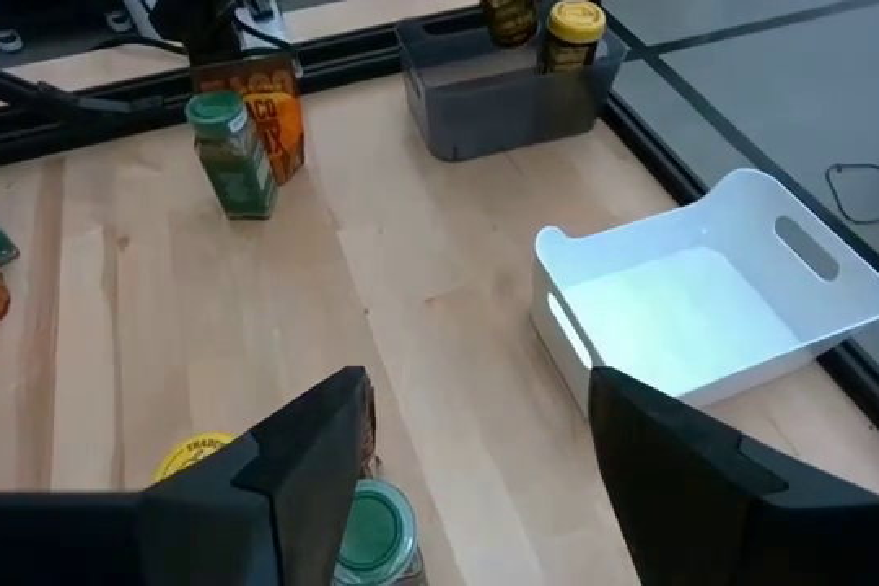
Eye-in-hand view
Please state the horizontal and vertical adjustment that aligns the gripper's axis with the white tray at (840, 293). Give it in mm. Right by 265 mm; down by 67 mm.
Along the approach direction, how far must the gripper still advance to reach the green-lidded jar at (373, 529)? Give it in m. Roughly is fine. About 0.08 m.
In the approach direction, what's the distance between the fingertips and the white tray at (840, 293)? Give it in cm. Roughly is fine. About 23 cm.
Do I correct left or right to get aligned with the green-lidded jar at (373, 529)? Left.
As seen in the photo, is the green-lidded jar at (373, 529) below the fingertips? Yes.
